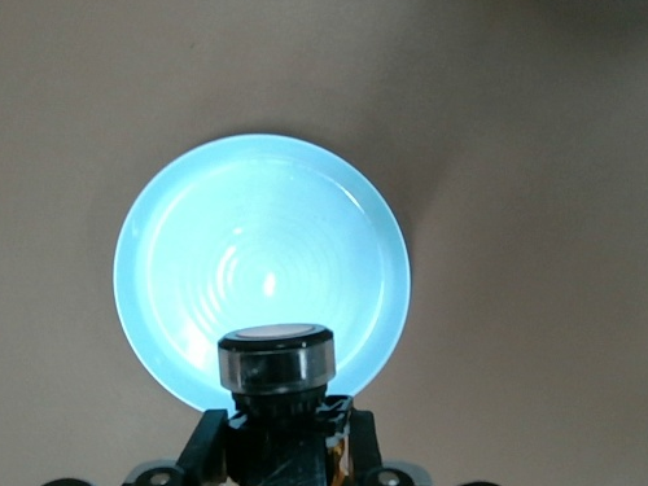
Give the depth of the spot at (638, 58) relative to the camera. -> 31.9 cm
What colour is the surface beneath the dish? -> Brownish beige
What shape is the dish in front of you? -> Round
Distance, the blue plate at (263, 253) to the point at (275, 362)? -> 18.9 cm
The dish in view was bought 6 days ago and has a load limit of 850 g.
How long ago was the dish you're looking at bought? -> It was bought 6 days ago.
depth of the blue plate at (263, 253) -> 32.0 cm
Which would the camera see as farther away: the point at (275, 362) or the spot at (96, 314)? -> the spot at (96, 314)
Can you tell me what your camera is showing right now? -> A light blue round dish sits on a plain brownish surface, with part of my black and silver gripper in front of it.
